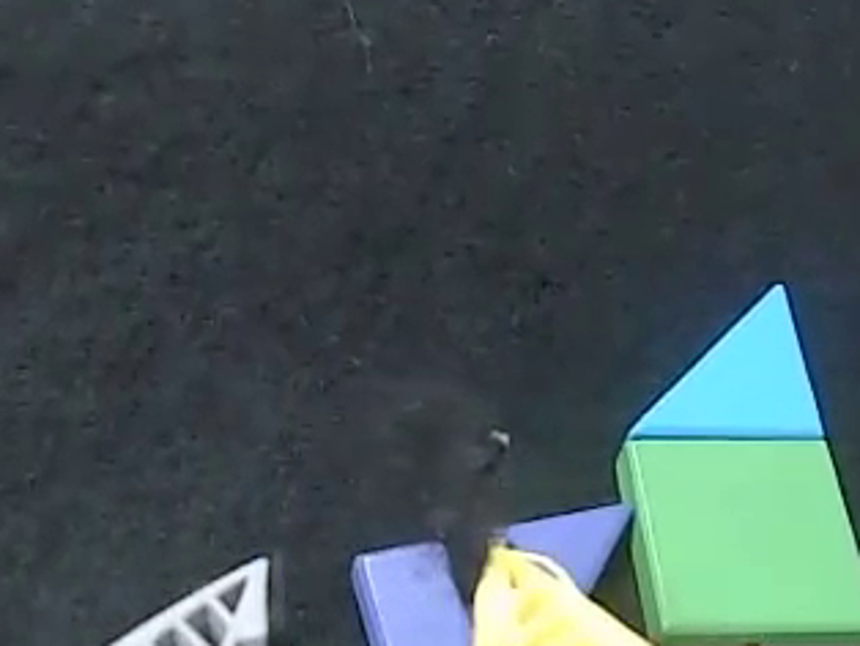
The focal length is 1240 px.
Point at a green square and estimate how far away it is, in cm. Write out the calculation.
Pixel: (746, 548)
Edges: (634, 544), (855, 544)
Apparent size = 855 - 634 = 221 px
Physical size ≈ 3.5 cm
Depth = focal length × physical size / apparent size = 1240 × 3.5 / 221 = 19.6 cm
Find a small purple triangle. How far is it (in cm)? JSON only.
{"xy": [412, 609], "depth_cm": 18.5}
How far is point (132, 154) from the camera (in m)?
0.24
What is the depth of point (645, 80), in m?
0.26
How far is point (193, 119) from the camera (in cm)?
24.9
